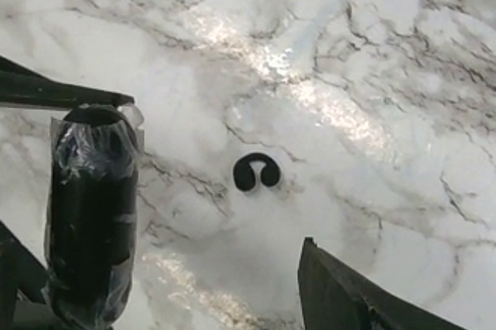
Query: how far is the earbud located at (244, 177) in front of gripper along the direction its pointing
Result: 5.6 in
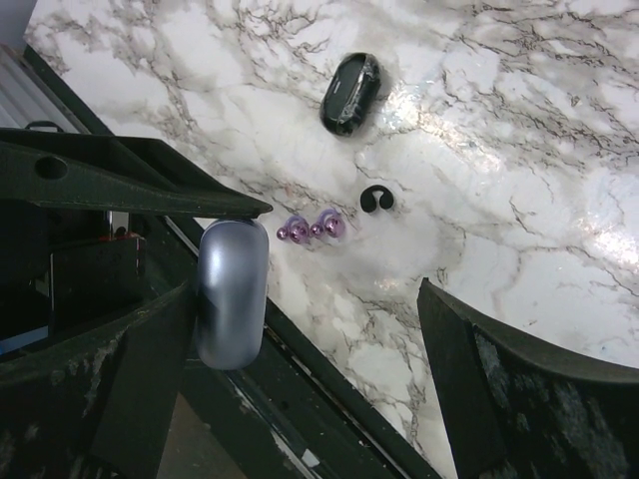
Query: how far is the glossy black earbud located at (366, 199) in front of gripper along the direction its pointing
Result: 5.9 in
